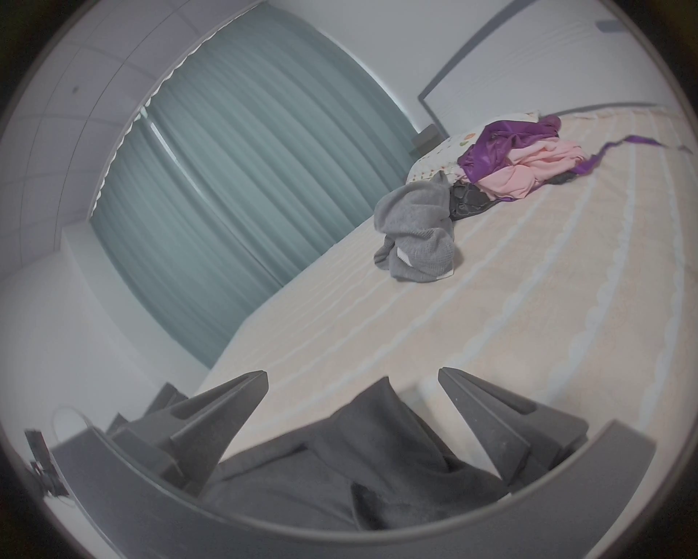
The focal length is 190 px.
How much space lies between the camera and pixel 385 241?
0.395m

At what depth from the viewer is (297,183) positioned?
1.318 m

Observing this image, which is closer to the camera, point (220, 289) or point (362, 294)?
point (362, 294)

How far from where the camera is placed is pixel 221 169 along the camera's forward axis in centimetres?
119.8

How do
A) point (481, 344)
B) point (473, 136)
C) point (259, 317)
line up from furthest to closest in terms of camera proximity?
point (259, 317) → point (473, 136) → point (481, 344)

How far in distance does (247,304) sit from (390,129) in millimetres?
1955

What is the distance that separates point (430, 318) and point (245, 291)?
171.6 cm

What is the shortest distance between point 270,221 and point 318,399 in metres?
1.448

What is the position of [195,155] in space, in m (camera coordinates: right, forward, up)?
(-1.284, 1.116, 1.037)

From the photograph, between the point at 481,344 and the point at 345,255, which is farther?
the point at 345,255

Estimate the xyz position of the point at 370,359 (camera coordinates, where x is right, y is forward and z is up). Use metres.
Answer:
(0.027, 0.227, -0.101)

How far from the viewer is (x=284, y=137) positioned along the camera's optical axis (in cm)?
117.8

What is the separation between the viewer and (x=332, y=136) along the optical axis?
3.992ft

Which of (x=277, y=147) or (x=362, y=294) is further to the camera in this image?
(x=277, y=147)

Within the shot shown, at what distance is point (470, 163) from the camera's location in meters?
0.308

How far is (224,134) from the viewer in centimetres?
109.7

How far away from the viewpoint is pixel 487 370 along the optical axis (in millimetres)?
124

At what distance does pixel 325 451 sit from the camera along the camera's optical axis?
144 mm

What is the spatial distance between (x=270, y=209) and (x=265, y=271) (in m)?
0.517

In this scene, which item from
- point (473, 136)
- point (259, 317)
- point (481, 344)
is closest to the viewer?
point (481, 344)

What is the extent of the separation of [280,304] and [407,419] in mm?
800

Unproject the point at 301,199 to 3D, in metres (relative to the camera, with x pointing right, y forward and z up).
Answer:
(-0.360, 1.361, 0.620)

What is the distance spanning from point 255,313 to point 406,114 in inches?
74.73
